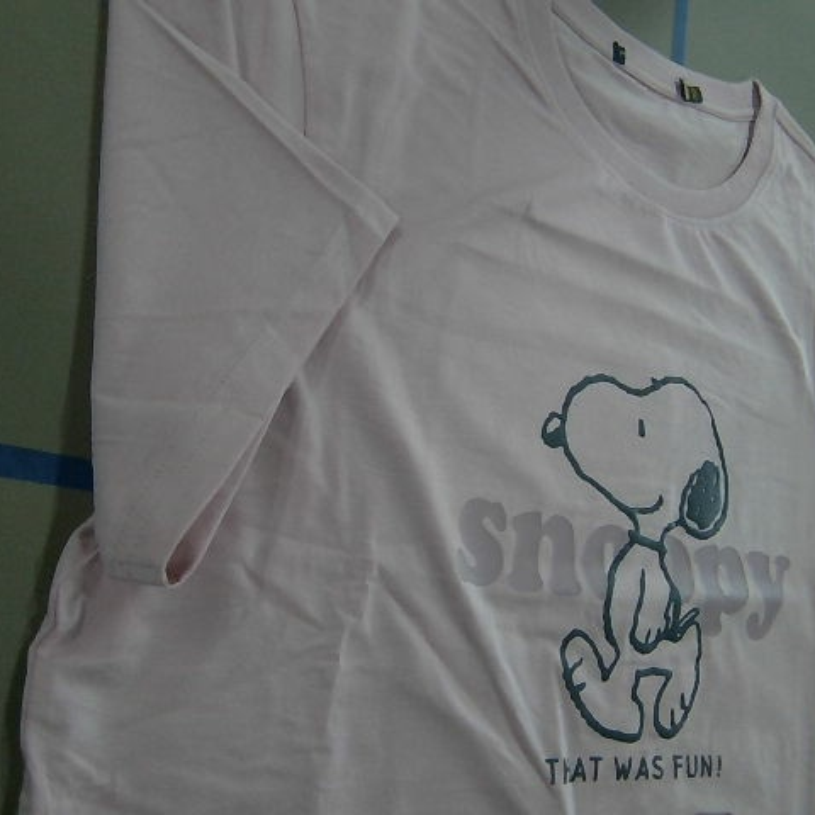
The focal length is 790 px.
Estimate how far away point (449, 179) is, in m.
0.344
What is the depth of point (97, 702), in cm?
24.5
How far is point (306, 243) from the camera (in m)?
0.304
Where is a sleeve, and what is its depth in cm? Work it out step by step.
Location: (240, 236)
Edges: (97, 288), (346, 298)
Size in the image = sqrt((346 - 97)**2 + (298 - 288)**2) = 249 px
True size ~ 9.1 cm
Depth = focal length * true size / size in the image = 790 * 9.1 / 249 = 28.9 cm
